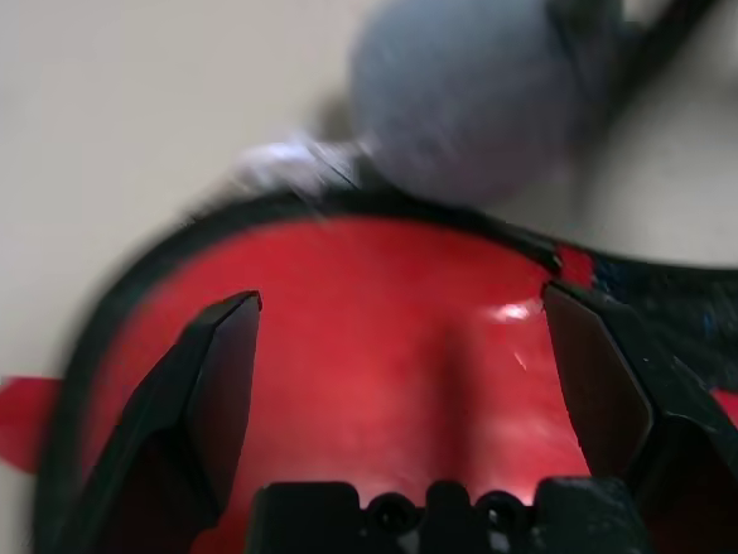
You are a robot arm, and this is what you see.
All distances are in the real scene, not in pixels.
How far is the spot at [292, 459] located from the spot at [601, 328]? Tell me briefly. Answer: 85 mm
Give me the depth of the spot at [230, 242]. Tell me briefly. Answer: Looks like 166 mm.
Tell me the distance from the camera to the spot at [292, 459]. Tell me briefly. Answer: Its depth is about 132 mm.
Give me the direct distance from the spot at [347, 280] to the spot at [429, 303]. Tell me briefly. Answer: Straight line: 28 mm.
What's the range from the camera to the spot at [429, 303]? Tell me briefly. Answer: The camera is 167 mm from the spot at [429, 303].
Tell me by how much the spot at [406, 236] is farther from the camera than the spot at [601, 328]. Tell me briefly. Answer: The gap is 87 mm.
